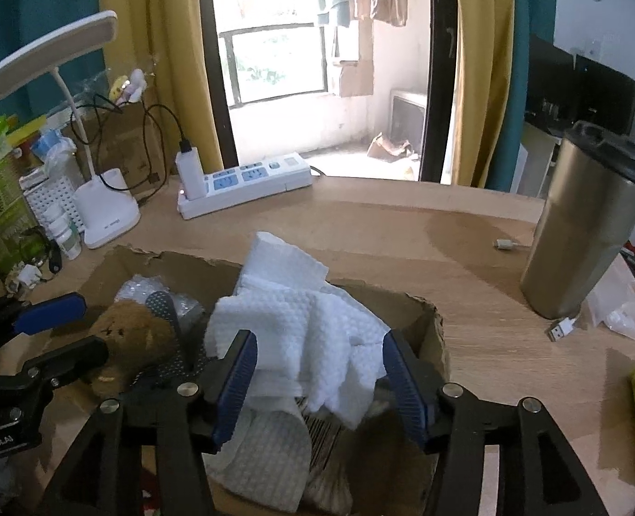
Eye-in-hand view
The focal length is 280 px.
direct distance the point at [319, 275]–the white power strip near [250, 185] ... 247 millimetres
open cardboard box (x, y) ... [433, 327]
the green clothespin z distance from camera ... No green clothespin in this image
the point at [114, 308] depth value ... 156 millimetres
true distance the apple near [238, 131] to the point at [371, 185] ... Not in frame
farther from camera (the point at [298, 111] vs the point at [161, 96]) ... The point at [298, 111]
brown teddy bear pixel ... [133, 331]
